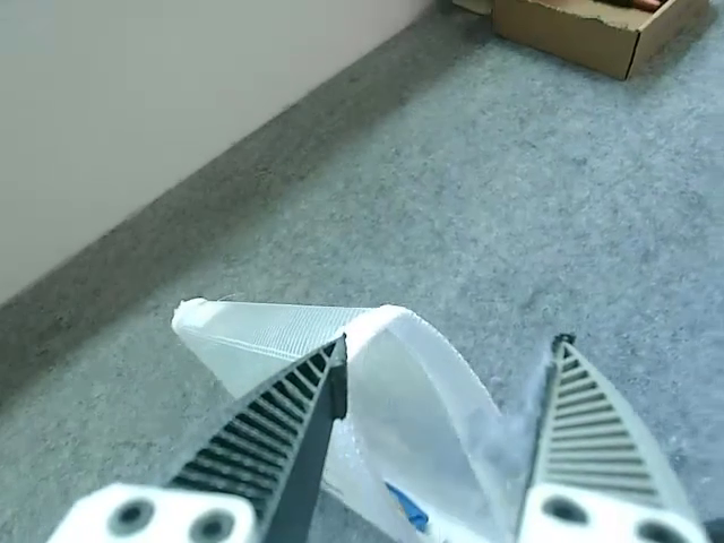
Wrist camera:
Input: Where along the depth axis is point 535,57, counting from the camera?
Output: I'd estimate 52.3 cm.
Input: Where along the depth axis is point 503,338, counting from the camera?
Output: I'd estimate 35.5 cm.
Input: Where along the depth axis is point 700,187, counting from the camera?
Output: I'd estimate 39.7 cm.
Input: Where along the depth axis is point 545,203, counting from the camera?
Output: I'd estimate 41.6 cm.
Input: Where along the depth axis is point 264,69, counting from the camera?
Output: I'd estimate 51.9 cm.
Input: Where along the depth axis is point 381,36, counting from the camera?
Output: I'd estimate 59.8 cm.
